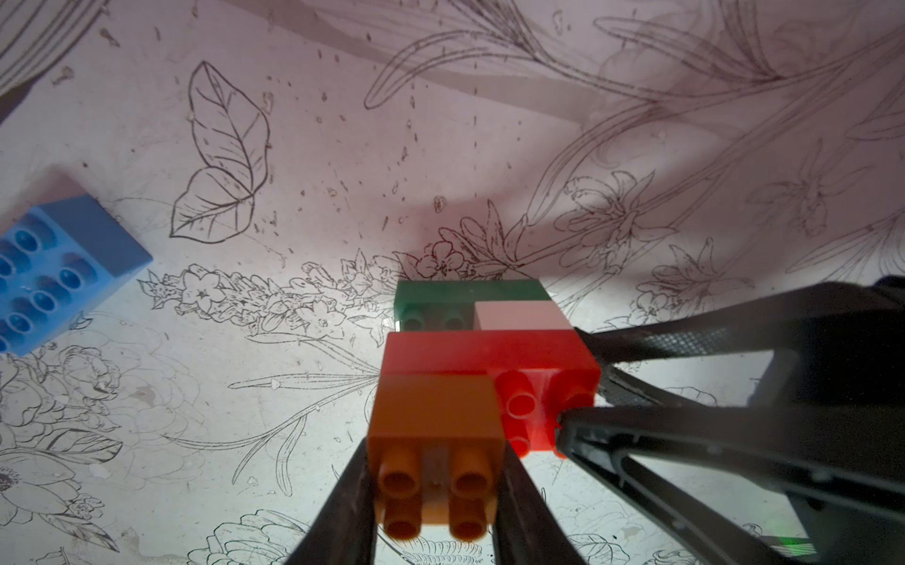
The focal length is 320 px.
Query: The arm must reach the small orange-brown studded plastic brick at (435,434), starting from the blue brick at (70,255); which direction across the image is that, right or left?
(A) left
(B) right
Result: (B) right
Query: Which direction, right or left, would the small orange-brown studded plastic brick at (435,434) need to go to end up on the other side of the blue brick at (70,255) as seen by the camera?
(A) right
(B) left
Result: (B) left
